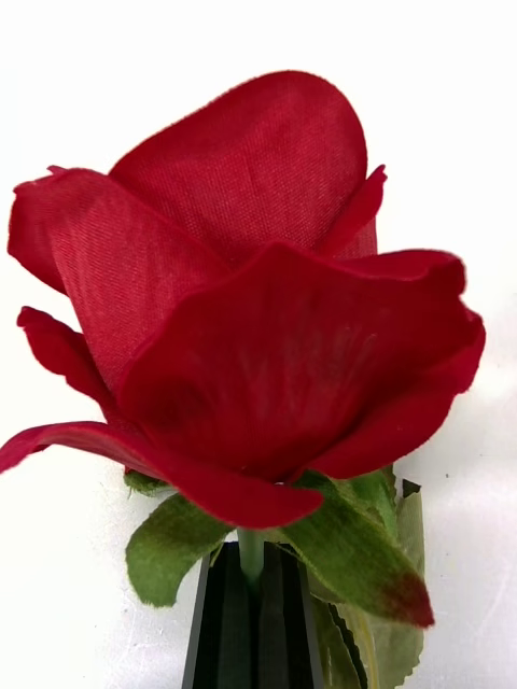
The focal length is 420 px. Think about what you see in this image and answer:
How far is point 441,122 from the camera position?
0.165m

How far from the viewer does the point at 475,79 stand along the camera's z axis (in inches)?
6.38

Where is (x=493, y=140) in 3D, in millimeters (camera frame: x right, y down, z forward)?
(94, -81, 165)

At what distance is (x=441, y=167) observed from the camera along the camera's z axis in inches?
6.53

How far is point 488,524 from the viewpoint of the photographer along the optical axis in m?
0.164

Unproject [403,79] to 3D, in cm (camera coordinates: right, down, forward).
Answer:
(5.7, -10.4, 16.3)

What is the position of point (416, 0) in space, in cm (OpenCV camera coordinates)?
(6.0, -13.0, 15.8)

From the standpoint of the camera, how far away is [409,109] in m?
0.164

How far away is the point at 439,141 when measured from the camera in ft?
0.542

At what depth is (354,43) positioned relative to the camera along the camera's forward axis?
16.1 cm

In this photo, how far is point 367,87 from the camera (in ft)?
0.537

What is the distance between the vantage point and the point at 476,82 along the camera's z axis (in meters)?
0.162
